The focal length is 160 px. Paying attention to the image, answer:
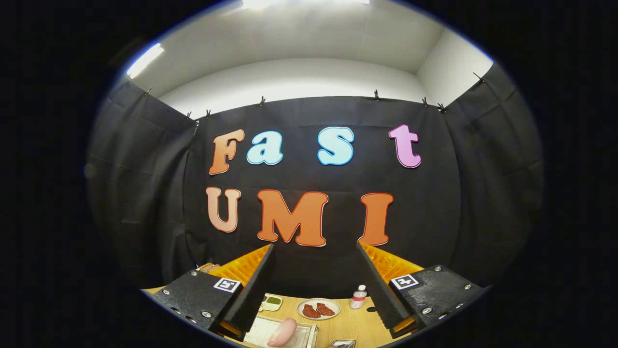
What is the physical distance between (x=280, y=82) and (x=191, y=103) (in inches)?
48.28

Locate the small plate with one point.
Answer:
(318,309)

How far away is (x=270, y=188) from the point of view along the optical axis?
764 millimetres

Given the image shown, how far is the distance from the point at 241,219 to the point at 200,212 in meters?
0.35

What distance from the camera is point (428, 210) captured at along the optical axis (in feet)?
2.05

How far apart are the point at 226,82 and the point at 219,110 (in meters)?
0.57

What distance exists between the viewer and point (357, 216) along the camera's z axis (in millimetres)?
672

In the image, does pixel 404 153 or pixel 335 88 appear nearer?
pixel 404 153

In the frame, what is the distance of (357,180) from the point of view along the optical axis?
71.2cm

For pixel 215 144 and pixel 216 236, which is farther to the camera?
pixel 215 144

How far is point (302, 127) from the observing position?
2.718 feet

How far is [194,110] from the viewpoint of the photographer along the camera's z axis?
123.9cm

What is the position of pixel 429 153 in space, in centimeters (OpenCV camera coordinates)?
(63.8, -16.7, 69.2)

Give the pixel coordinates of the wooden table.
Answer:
(337,328)

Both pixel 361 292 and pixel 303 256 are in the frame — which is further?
pixel 303 256

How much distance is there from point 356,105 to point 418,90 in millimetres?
932

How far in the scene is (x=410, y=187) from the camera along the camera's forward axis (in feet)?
2.19

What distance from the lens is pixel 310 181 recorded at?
29.24 inches

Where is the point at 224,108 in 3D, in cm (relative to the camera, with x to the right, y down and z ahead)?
(-83.5, -77.9, 116.6)

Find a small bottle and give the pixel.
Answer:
[358, 297]

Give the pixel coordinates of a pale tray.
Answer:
(271, 332)
